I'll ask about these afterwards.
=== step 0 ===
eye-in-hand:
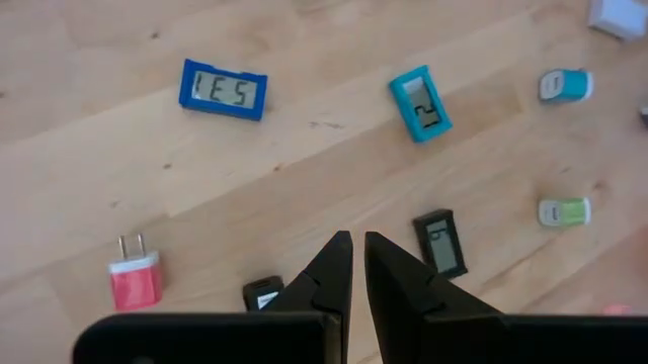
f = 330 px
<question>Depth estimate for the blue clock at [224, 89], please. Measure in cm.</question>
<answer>24.9cm</answer>
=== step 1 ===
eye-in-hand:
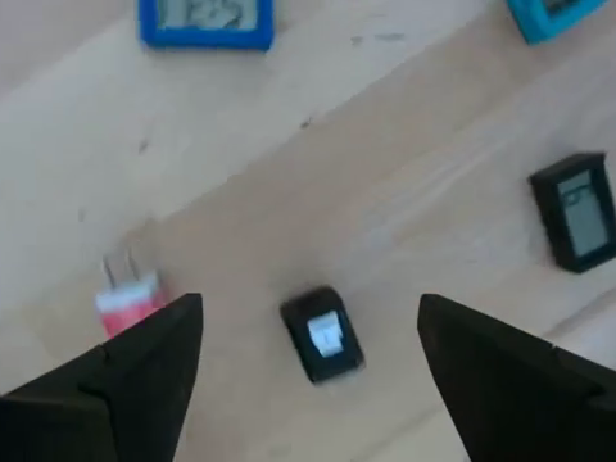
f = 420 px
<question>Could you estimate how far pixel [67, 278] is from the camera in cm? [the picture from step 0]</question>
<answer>23.6cm</answer>
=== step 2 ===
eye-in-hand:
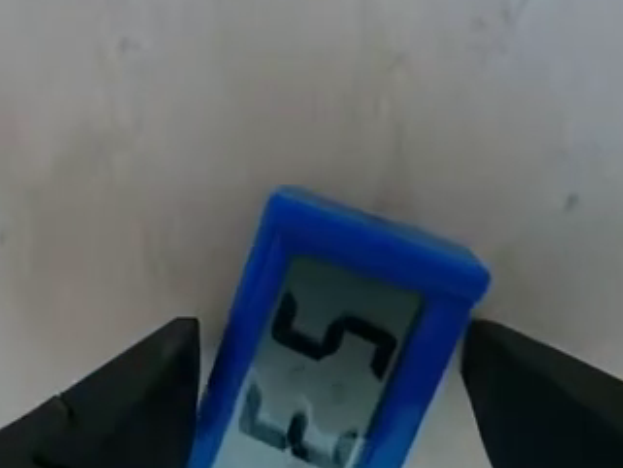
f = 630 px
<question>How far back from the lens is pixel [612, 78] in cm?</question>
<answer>9.7cm</answer>
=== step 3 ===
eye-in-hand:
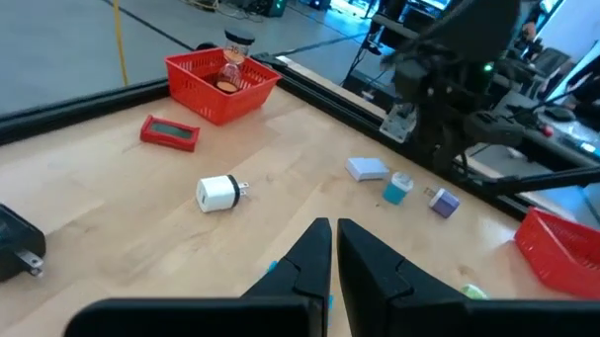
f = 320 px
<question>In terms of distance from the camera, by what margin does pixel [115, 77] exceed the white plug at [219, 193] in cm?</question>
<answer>174.4cm</answer>
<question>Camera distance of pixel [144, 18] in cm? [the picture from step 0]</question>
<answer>24.6cm</answer>
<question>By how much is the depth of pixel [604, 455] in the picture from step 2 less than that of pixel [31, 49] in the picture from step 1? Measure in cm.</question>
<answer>11.3cm</answer>
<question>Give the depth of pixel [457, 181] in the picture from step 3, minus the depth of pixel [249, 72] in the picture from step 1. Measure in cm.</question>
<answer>35.7cm</answer>
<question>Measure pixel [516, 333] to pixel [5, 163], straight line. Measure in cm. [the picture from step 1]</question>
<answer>22.3cm</answer>
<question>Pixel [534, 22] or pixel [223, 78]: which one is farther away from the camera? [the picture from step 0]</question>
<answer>Pixel [534, 22]</answer>
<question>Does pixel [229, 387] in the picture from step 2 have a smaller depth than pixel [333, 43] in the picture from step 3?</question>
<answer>Yep</answer>
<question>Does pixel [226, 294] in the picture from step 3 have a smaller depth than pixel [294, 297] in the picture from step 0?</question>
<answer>Nope</answer>
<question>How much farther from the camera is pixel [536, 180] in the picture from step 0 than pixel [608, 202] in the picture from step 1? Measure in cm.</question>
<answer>9.9cm</answer>
